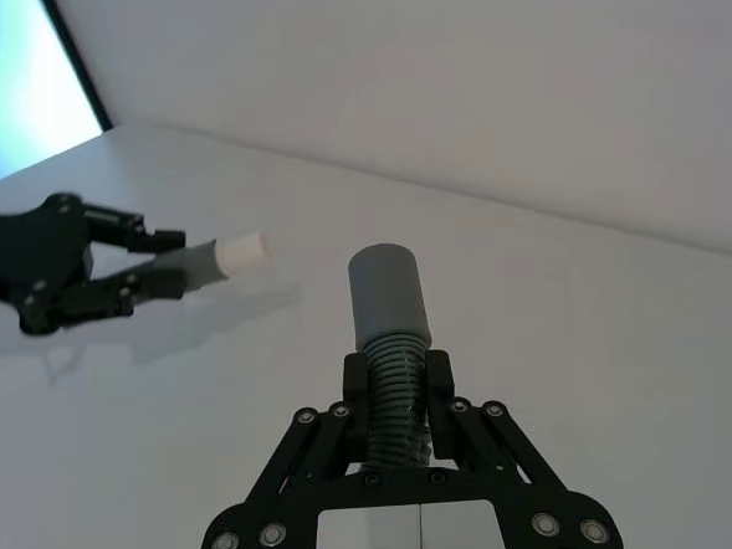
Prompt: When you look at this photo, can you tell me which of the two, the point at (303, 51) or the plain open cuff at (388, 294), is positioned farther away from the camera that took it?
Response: In this photo, of the point at (303, 51) and the plain open cuff at (388, 294), the more distant one is the point at (303, 51).

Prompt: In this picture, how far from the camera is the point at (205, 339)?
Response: As far as I can tell, the point at (205, 339) is 38.1 cm from the camera.

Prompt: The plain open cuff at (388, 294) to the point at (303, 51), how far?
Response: Going straight from the plain open cuff at (388, 294) to the point at (303, 51) covers 43.0 cm.

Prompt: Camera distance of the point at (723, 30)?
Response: The z-distance from the camera to the point at (723, 30) is 31.2 cm.

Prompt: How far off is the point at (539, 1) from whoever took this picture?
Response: The camera is separated from the point at (539, 1) by 36.3 cm.

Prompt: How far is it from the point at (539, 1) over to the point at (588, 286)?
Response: The actual distance between the point at (539, 1) and the point at (588, 286) is close to 22.2 cm.

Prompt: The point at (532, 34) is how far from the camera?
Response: The point at (532, 34) lies at roughly 38.2 cm from the camera.

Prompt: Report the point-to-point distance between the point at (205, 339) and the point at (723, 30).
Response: The Euclidean distance from the point at (205, 339) to the point at (723, 30) measures 42.4 cm.

